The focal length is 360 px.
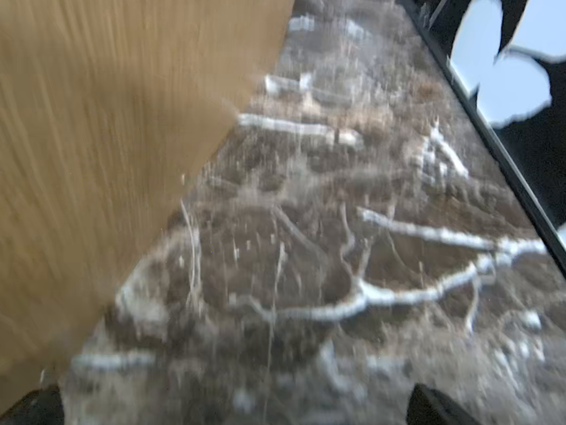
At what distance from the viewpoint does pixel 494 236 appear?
234mm

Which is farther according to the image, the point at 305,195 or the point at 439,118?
the point at 439,118

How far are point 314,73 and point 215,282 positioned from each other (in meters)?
0.18

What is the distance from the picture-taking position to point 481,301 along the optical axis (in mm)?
206

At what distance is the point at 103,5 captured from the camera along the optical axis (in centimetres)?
6.9

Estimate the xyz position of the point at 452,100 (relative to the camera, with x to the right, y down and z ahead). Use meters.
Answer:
(0.130, -0.082, 0.302)

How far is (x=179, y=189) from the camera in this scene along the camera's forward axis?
0.17 m

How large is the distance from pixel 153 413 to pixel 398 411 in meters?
0.10

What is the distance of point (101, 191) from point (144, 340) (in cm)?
7.3

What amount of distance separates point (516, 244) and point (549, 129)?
0.505ft

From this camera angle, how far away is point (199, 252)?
17.4 centimetres

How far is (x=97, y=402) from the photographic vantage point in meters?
0.13

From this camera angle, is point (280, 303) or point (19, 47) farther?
point (280, 303)

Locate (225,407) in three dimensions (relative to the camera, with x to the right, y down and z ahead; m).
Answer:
(-0.024, 0.072, 0.143)

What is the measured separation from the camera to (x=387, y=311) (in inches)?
7.33

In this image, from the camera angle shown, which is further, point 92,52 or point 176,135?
point 176,135

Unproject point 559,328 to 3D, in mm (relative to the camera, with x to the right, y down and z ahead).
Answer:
(141, 55, 212)

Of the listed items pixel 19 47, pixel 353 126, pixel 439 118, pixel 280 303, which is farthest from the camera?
pixel 439 118

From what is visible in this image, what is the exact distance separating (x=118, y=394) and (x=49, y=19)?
12.6 cm

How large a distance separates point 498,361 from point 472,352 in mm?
13

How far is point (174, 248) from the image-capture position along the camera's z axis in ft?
0.56

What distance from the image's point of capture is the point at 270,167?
21.5cm

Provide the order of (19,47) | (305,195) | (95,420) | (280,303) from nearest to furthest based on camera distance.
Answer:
(19,47) → (95,420) → (280,303) → (305,195)
